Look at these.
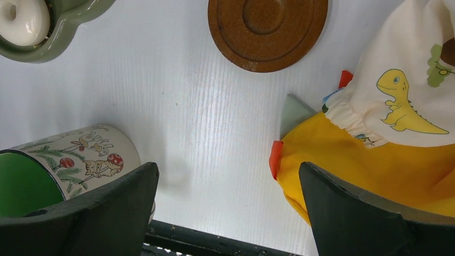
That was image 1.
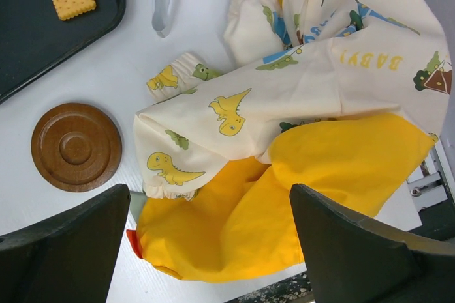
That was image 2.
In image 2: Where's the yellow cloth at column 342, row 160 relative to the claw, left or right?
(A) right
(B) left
A
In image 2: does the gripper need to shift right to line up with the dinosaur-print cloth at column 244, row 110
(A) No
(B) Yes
B
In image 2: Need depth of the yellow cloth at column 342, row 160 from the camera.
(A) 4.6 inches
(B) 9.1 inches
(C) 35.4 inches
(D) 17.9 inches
B
